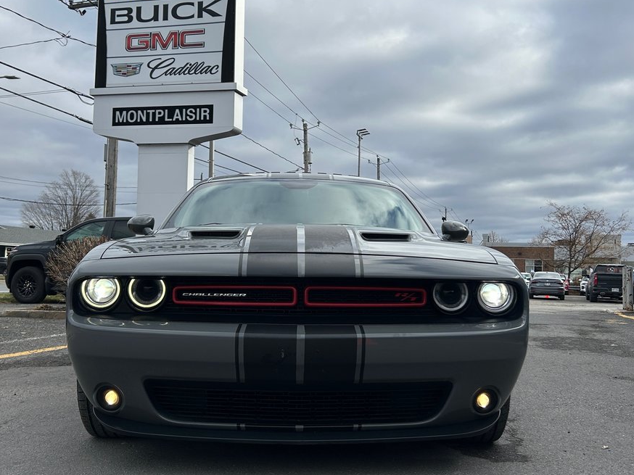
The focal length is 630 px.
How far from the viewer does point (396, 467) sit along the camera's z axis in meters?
2.85

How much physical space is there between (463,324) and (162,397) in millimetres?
1275

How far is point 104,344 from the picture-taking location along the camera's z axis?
2.54 meters

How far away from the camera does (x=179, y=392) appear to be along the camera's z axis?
8.54ft

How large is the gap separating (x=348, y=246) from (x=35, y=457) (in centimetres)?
181

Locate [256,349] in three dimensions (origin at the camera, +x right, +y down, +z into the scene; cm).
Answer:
(-23, 43, 243)

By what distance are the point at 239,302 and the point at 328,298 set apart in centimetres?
37

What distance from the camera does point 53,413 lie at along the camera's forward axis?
154 inches

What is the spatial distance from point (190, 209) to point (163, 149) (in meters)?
8.75

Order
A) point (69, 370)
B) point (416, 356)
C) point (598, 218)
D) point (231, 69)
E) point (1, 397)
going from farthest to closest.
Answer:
point (598, 218), point (231, 69), point (69, 370), point (1, 397), point (416, 356)

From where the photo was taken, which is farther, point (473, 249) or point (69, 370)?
point (69, 370)

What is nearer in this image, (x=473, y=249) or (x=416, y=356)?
(x=416, y=356)

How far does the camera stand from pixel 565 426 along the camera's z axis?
372 centimetres

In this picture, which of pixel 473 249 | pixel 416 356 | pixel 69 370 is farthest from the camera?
pixel 69 370

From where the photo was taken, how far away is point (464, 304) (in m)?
2.67

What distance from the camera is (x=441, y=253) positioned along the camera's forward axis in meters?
2.84

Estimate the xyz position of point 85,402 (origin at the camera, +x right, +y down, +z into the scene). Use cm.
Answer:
(-111, 79, 305)

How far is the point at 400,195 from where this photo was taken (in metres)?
4.46

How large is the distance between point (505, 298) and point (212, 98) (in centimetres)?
1033

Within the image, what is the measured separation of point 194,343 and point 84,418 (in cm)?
105

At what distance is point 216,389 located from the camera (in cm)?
254

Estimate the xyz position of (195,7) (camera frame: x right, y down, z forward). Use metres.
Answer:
(-2.41, -4.57, 12.44)

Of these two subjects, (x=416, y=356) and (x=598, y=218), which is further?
(x=598, y=218)
